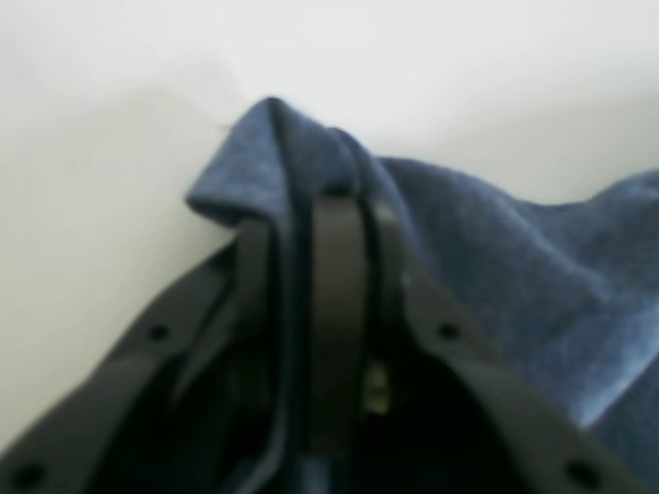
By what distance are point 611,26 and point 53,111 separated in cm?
11.7

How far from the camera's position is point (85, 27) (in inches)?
4.08

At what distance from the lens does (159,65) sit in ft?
0.35

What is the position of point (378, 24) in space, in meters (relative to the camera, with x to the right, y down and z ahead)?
(0.009, -0.043, 0.121)

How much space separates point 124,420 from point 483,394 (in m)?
0.04

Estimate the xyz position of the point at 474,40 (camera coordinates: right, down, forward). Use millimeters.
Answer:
(29, -42, 128)

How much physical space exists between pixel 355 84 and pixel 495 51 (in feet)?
0.11

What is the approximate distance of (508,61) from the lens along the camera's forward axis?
0.13 metres

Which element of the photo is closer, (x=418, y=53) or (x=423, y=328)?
(x=423, y=328)

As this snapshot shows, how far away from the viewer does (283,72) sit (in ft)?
0.38

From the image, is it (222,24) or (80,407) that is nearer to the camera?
(80,407)

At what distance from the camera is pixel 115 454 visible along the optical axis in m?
0.07

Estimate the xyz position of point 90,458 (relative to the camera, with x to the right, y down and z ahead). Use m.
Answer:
(-0.025, 0.022, 0.062)

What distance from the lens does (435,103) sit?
12.6 cm

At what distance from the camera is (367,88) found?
0.395 feet

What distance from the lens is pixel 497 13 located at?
130 millimetres

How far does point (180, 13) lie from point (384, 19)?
0.04 metres

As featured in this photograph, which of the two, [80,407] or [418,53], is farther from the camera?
[418,53]

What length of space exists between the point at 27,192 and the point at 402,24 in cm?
7.6

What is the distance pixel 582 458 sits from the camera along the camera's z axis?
6.4 centimetres
